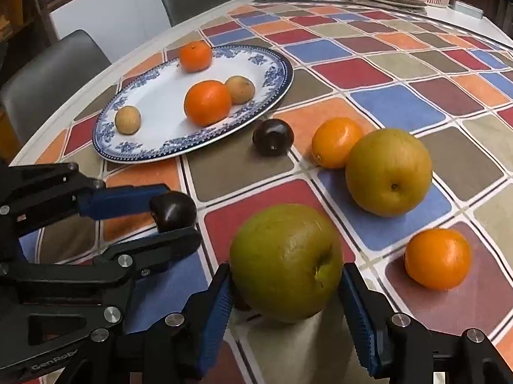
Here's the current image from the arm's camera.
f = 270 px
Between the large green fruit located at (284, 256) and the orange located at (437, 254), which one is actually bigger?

The large green fruit

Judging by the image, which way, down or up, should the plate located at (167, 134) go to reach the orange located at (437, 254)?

Down

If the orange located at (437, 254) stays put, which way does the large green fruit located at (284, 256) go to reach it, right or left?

Right

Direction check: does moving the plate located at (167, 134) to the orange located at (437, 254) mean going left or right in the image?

Right

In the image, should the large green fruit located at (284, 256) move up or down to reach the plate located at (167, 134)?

Up

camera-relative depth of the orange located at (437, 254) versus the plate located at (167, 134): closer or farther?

Closer

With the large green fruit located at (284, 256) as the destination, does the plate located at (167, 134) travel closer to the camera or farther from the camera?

Closer

